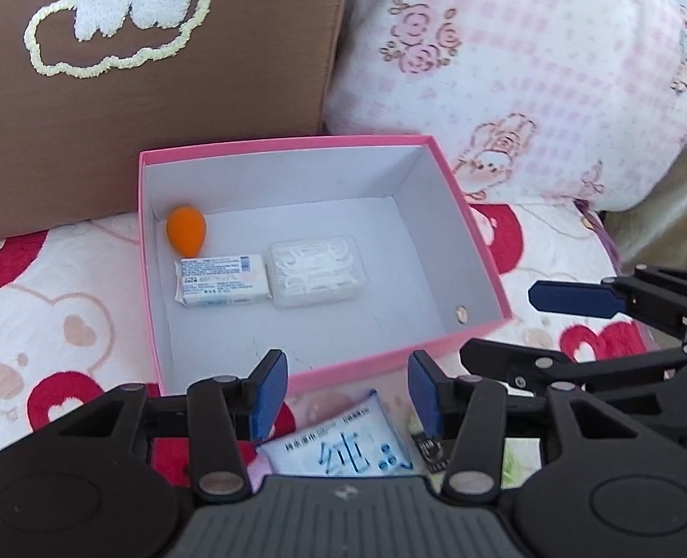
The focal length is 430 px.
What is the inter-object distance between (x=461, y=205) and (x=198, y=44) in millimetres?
274

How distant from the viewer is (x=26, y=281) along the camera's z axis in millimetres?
338

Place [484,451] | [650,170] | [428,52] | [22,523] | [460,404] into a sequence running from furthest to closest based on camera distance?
[650,170] > [428,52] > [460,404] > [484,451] > [22,523]

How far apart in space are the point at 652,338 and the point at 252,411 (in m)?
0.667

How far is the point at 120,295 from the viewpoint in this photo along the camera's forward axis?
366 millimetres

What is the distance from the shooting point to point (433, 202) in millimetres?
431

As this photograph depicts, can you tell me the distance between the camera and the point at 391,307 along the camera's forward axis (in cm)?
44.4

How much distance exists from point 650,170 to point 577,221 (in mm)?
178

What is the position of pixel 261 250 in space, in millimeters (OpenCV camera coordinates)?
(-84, -29, 431)

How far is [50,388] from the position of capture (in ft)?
1.018

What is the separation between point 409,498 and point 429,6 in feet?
1.256

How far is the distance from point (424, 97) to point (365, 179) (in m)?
0.112

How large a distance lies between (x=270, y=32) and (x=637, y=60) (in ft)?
1.443

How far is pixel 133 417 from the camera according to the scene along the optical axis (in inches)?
3.07

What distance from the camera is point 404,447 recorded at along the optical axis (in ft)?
1.229

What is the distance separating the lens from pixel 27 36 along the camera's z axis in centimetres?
21.9

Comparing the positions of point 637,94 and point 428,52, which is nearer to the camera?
point 428,52

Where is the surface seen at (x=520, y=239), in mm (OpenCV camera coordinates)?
(239, -52, 538)

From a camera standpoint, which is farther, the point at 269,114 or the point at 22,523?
the point at 269,114

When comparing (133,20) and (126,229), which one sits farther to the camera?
(126,229)

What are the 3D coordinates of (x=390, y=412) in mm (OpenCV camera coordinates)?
(45, 129, 398)

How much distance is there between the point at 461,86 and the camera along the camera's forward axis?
15.16 inches

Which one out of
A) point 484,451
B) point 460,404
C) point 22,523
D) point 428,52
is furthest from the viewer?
point 428,52
